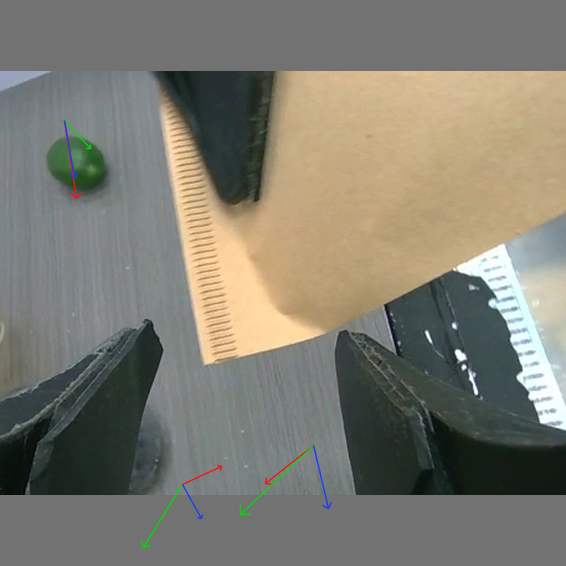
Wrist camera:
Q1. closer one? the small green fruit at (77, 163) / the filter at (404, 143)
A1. the filter

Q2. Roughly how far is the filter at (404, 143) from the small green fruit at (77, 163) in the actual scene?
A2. 58.7 centimetres

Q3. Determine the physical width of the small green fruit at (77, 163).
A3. 7.8 centimetres

